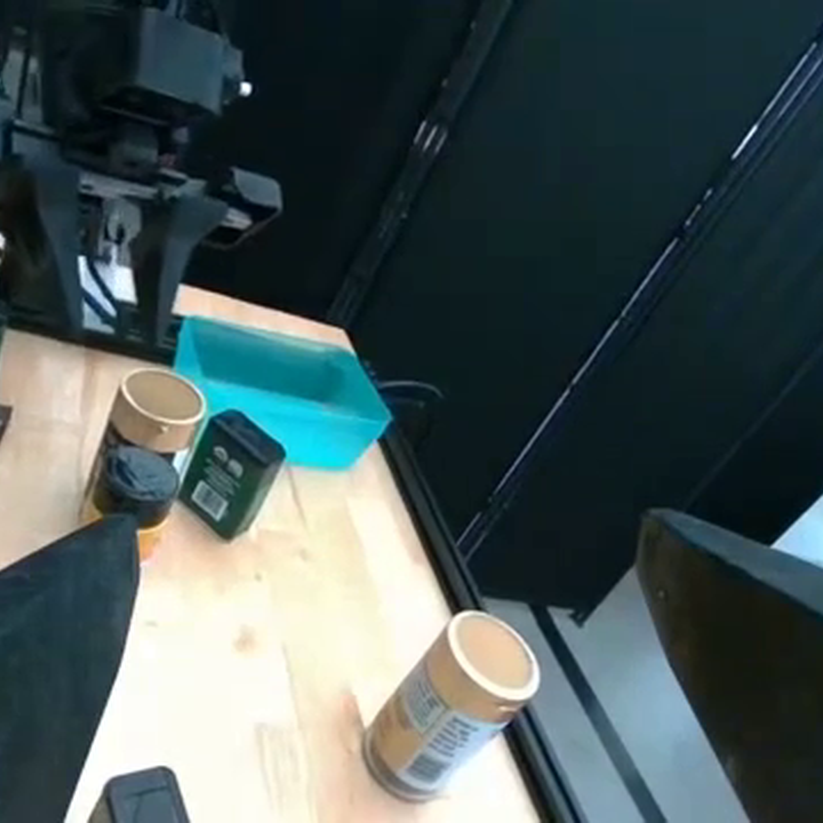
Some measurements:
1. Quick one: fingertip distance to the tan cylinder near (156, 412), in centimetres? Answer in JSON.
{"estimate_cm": 39.3}
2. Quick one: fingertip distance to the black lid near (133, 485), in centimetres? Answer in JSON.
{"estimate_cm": 30.9}
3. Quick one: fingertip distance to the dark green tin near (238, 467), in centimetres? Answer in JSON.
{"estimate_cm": 43.0}
